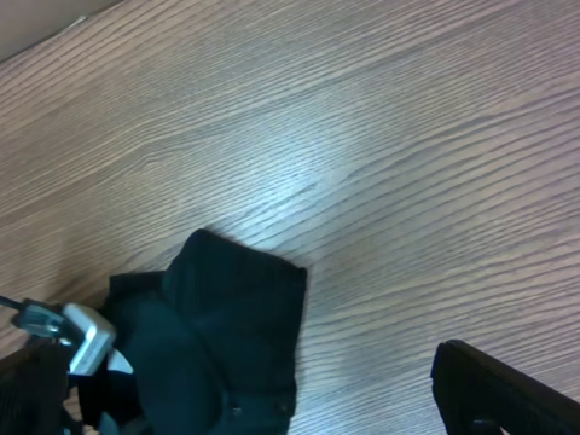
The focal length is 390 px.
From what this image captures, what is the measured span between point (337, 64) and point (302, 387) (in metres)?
0.316

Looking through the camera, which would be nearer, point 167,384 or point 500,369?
point 500,369

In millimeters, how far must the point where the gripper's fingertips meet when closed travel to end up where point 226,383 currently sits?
269

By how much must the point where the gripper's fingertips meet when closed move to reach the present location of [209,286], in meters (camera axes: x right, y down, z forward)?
(-0.063, 0.028, 0.254)

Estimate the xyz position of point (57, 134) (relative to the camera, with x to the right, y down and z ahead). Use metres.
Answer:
(-0.253, -0.090, 0.401)

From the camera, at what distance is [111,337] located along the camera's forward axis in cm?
30.3

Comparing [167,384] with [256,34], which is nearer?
[167,384]

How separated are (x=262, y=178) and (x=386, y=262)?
14.3cm

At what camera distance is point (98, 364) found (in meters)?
0.305

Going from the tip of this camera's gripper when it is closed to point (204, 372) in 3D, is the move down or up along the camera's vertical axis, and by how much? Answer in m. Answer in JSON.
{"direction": "down", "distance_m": 0.098}

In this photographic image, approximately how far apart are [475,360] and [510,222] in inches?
13.19

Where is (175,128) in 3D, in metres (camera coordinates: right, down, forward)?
(-0.118, -0.092, 0.393)

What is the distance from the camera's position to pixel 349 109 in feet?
1.259

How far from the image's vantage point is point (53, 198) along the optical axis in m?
0.401

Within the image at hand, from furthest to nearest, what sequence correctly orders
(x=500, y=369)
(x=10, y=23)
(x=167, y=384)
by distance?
(x=10, y=23) > (x=167, y=384) > (x=500, y=369)

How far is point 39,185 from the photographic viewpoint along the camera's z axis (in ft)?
1.320

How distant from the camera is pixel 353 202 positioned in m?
0.384

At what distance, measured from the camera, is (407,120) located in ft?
1.248

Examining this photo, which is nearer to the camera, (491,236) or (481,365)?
(481,365)

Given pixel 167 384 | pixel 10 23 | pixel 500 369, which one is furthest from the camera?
pixel 10 23

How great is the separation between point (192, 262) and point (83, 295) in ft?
0.481

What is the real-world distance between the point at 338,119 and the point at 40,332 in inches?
12.54

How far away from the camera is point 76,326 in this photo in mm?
285

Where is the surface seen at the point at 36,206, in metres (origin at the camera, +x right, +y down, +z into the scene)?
(-0.278, -0.013, 0.403)

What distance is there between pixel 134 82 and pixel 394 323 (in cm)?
35.6

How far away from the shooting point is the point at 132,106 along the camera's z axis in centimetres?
39.6

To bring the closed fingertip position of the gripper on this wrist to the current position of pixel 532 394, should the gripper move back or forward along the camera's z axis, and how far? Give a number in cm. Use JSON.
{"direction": "back", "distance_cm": 2.5}
